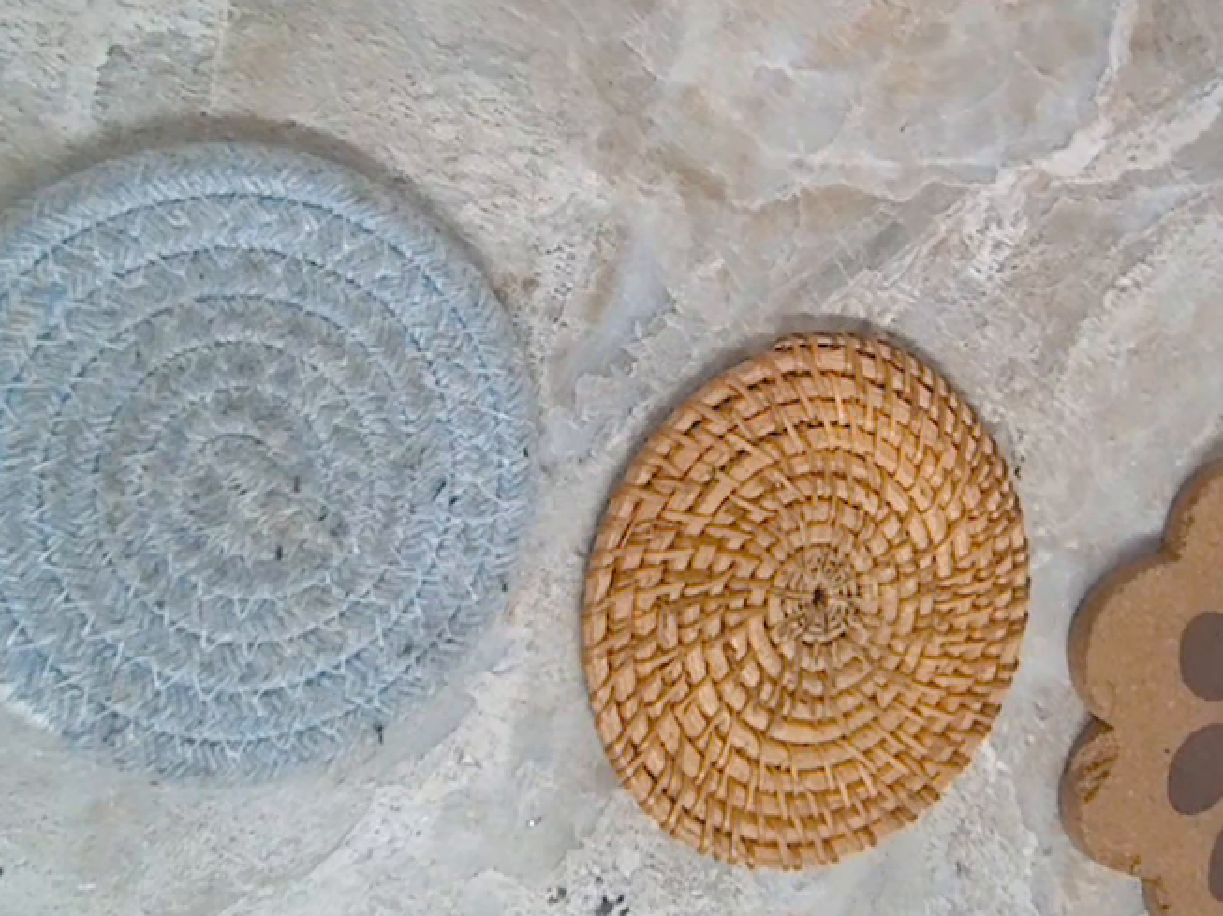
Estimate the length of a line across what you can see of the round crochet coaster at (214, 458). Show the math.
Real span ~ 10.4 cm
Opposite edges: (124, 153), (310, 759)
Span in pixels = sqrt((310 - 124)**2 + (759 - 153)**2) = 634 px
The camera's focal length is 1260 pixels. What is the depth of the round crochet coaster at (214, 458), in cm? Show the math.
Distance from the camera = focal length * real span / span in pixels = 1260 * 10.4 / 634 = 20.7 cm
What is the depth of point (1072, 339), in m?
0.29
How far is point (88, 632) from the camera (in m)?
0.21
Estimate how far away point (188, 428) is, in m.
0.21
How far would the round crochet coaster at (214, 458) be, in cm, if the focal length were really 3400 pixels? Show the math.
Distance from the camera = focal length * real span / span in pixels = 3400 * 10.4 / 634 = 55.8 cm
